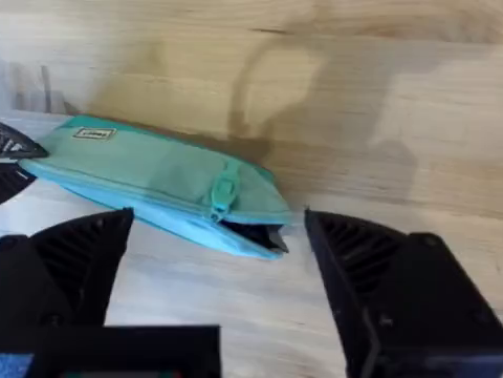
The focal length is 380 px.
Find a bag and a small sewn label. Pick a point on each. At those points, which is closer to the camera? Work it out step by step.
Bag: at (200, 193), depth ≈ 28.2 cm
Small sewn label: at (100, 134), depth ≈ 33.3 cm
Compare the depths: 28.2 < 33.3
Answer: bag
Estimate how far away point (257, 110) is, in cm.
34.4
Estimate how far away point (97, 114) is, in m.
0.375
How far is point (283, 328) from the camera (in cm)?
39.3
